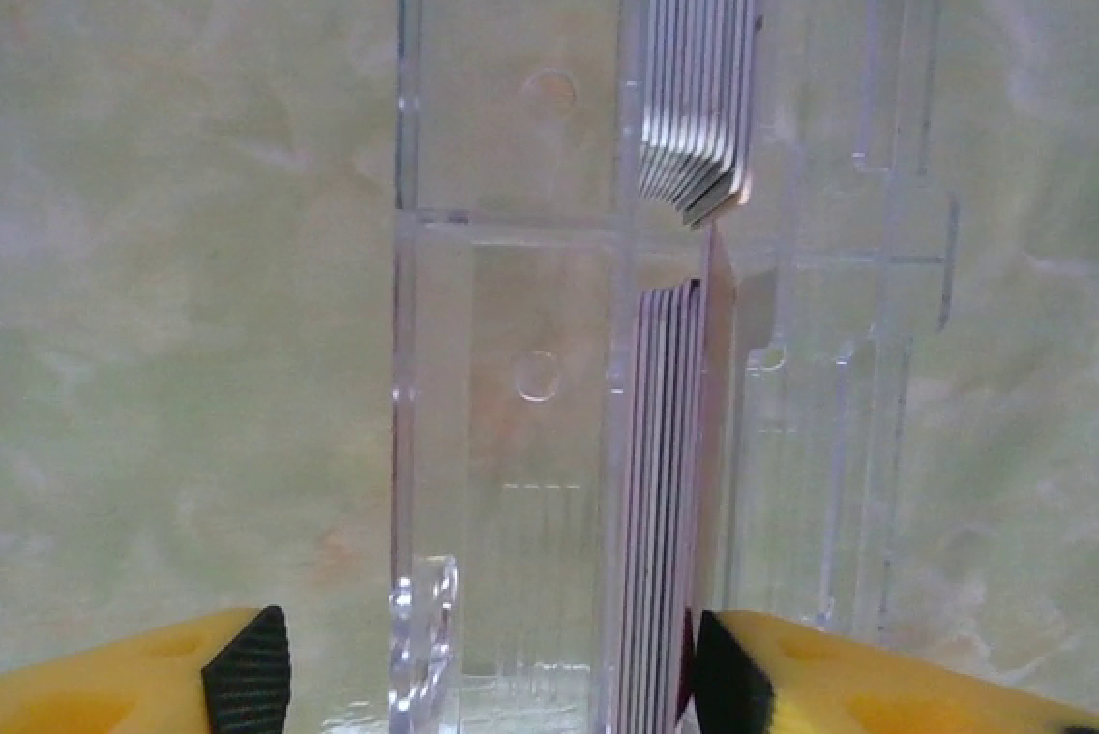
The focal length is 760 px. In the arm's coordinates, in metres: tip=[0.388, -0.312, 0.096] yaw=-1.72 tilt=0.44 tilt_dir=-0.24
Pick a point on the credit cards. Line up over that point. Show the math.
Credit cards: pixel (658, 483)
Spot straight below the gripper: (475, 471)
Offset right in the picture ≈ 0.016 m
Offset up in the picture ≈ 0.020 m
Picture right, in the arm's axes = (cos(yaw), sin(yaw)) = (cos(-1.72), sin(-1.72)) = (-0.149, -0.989)
Picture up, in the arm's axes = (-sin(yaw), cos(yaw)) = (0.989, -0.149)
Move = offset right × picture right + offset up × picture up = 0.016 × (-0.149, -0.989) + 0.020 × (0.989, -0.149) = (0.017, -0.019) m
Goal = tip + move = (0.388, -0.312) + (0.017, -0.019) = (0.405, -0.331) m
Distance to move = √(0.017² + (-0.019)²) = 0.025 m
Lined up already (within 0.02 m)? 0.025 ≥ 0.02, so no
